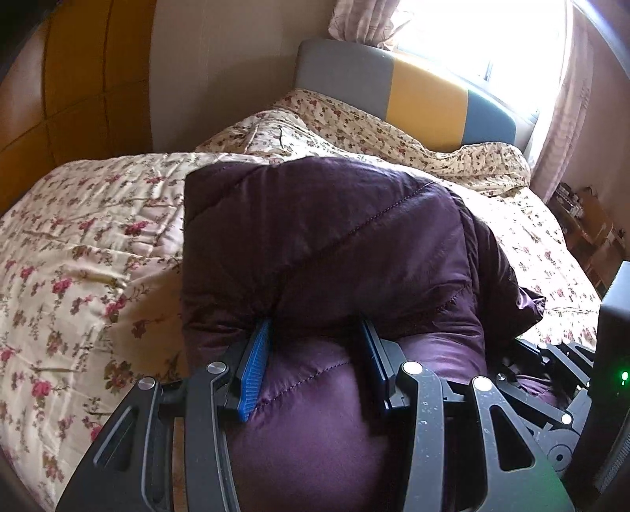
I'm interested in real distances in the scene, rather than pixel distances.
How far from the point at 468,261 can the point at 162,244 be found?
0.839 feet

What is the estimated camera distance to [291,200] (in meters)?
0.112

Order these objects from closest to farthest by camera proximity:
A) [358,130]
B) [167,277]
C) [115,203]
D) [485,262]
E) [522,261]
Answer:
1. [485,262]
2. [167,277]
3. [115,203]
4. [522,261]
5. [358,130]

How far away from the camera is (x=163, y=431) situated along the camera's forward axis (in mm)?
53

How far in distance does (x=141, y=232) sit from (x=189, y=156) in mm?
198

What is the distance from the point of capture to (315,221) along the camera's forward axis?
111 millimetres

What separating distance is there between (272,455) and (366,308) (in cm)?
7.6

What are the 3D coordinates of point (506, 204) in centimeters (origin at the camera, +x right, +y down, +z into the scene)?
(85.3, -26.4, 81.1)

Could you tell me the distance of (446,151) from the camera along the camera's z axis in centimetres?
86.4

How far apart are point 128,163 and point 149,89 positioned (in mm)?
1260

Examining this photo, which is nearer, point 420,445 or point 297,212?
point 420,445

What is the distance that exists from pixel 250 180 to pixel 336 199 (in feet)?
0.148

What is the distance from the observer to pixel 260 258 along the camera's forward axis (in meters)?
0.110

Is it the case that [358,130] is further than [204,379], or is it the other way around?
[358,130]

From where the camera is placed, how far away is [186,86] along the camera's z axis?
3.171 feet

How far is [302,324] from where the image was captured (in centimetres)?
11.2

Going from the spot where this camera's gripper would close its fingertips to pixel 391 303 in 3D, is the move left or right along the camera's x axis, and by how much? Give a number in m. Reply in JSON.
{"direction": "right", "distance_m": 0.037}

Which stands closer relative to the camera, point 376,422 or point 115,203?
point 376,422

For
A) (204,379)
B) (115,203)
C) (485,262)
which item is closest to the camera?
(204,379)

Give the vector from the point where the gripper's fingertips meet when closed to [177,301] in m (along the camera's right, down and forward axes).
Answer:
(-0.105, -0.006, 0.033)

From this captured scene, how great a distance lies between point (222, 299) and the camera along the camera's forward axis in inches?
4.39

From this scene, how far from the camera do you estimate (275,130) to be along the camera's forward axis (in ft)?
1.777

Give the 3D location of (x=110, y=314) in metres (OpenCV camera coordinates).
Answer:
(-0.169, 0.042, 0.145)

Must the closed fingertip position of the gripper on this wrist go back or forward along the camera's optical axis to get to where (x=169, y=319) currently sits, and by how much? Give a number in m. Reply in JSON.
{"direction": "forward", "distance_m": 0.022}

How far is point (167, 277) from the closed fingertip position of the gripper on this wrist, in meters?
0.135

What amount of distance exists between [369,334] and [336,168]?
81 millimetres

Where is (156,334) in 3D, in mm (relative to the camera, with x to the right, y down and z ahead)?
(-114, 51, 142)
